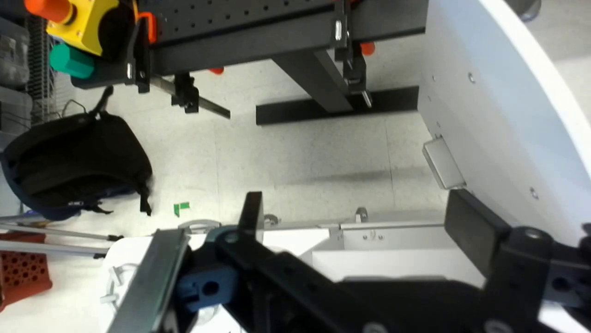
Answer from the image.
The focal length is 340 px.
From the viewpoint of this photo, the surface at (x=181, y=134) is 135 centimetres away.
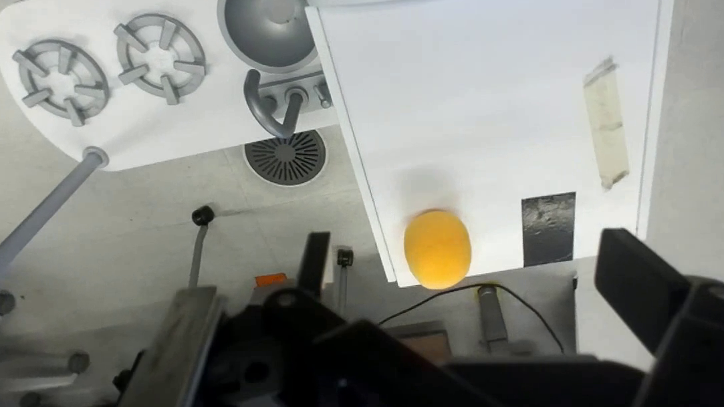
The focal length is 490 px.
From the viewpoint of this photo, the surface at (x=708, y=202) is 144 centimetres away.
